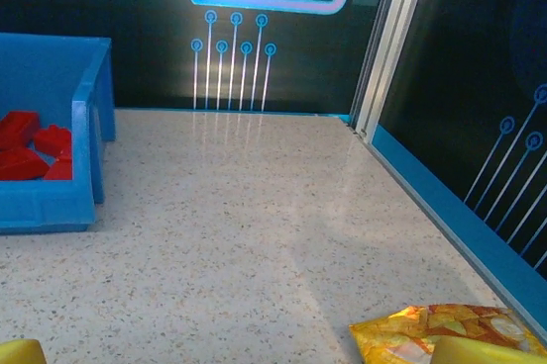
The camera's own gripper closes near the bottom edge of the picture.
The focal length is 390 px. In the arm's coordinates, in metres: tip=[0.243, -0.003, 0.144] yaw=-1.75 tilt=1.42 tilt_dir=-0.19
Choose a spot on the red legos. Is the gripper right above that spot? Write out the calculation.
Red legos: at (18, 152)
Where the gripper would land: below the image
Offset right in the image ≈ -0.207 m
Offset up in the image ≈ 0.295 m
Image right, in the arm's axes = (cos(yaw), sin(yaw)) = (cos(-1.75), sin(-1.75)) = (-0.178, -0.984)
Image up, in the arm's axes = (-sin(yaw), cos(yaw)) = (0.984, -0.178)
Move = offset right × image right + offset up × image up = -0.207 × (-0.178, -0.984) + 0.295 × (0.984, -0.178) = (0.327, 0.151) m
Goal = tip + move = (0.243, -0.003) + (0.327, 0.151) = (0.570, 0.148) m
Length of the move = √(0.327² + 0.151²) = 0.360 m
Lined up (within 0.02 m)? 0.360 ≥ 0.02, so no
